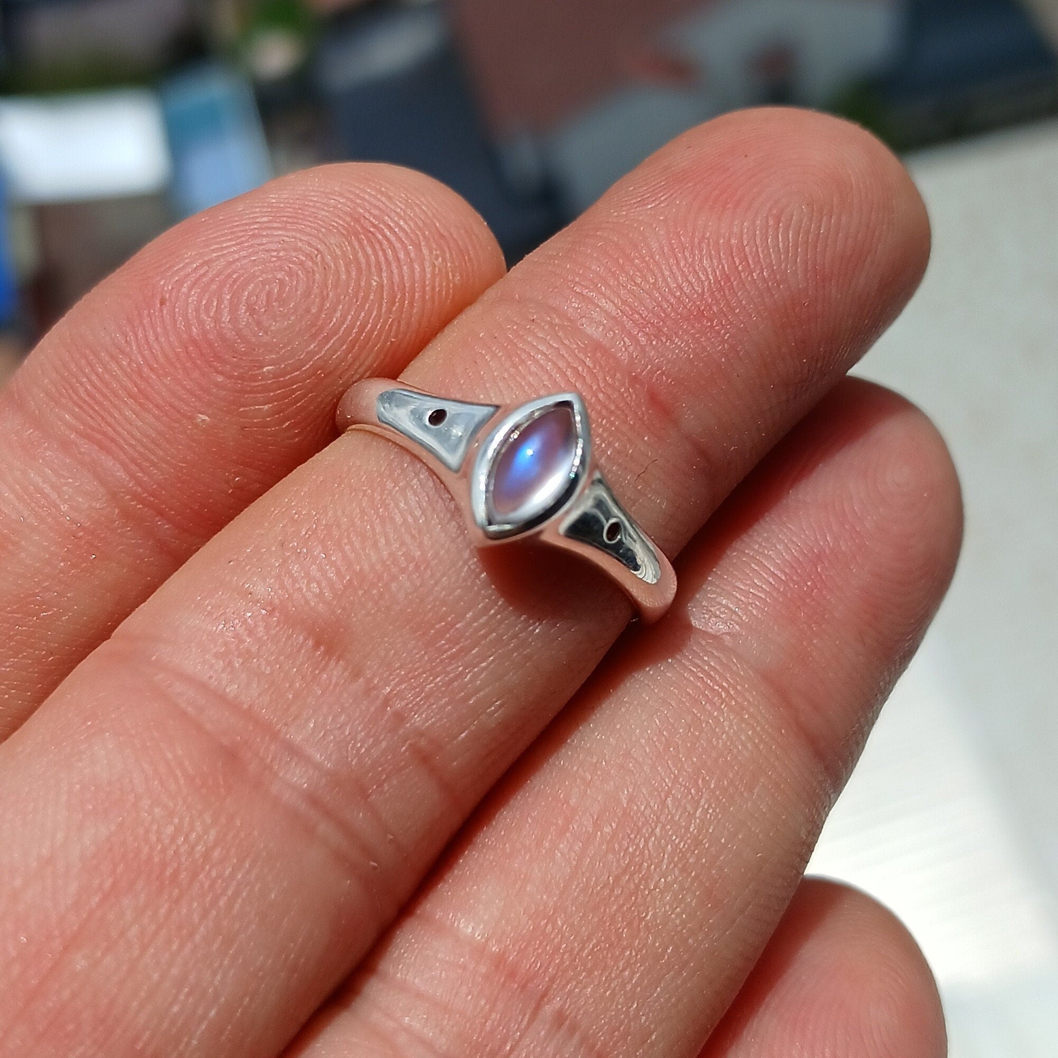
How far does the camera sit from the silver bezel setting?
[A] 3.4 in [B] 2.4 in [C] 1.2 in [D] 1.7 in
A
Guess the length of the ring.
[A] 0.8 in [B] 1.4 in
A
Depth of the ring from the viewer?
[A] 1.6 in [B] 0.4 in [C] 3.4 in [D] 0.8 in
C
